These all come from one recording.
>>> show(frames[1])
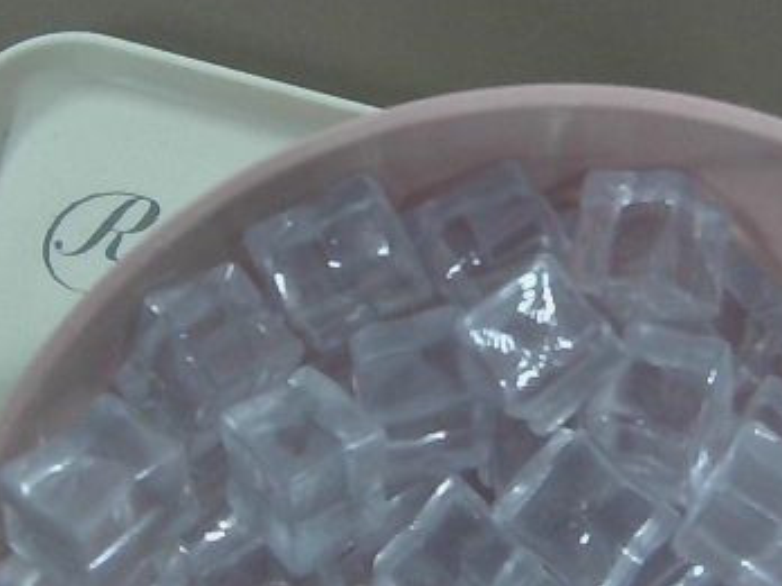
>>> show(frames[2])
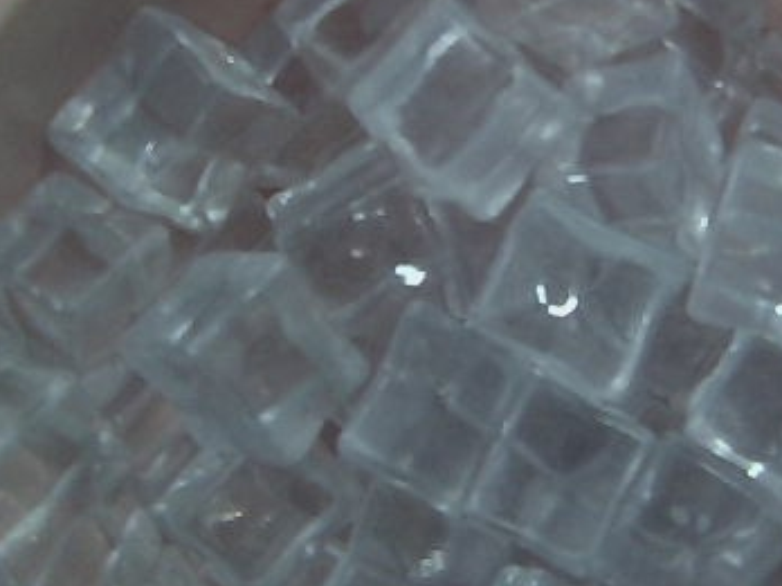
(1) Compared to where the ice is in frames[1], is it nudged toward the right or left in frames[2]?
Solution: left
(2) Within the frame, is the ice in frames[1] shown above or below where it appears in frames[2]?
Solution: below
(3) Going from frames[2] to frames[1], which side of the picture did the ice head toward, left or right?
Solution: right
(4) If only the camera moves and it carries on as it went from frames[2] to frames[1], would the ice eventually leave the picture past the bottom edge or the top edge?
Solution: the bottom edge
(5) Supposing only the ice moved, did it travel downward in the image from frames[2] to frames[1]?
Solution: yes
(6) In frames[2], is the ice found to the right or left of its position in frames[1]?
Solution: left
